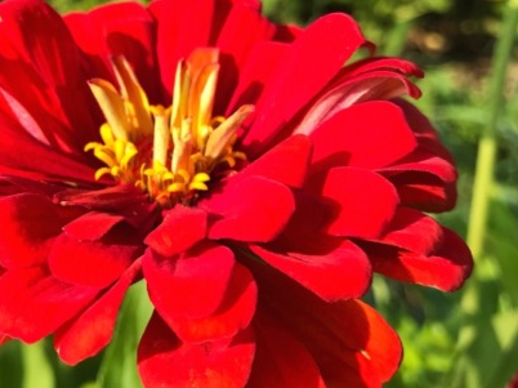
The real-world width of the flower center disc @ (166, 132) is close to 0.025 m.
The large red zinnia bloom @ (172, 206) is at a depth of 0.212 m.
A straight line from the flower center disc @ (166, 132) to the large red zinnia bloom @ (172, 206) would be 0.012 m long.
